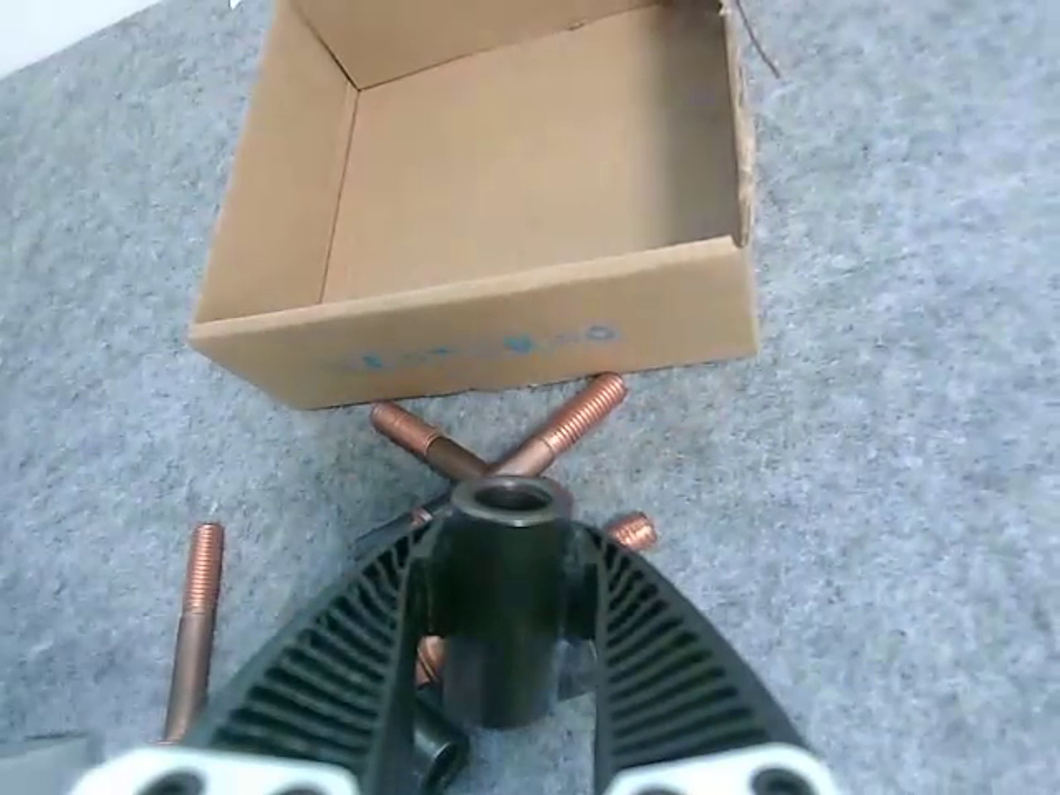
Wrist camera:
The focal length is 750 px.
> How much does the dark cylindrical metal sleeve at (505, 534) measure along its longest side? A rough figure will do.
About 41 millimeters.
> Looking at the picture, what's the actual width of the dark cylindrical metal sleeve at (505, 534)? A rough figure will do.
About 20 millimeters.
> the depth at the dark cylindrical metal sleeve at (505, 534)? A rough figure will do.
About 110 millimeters.
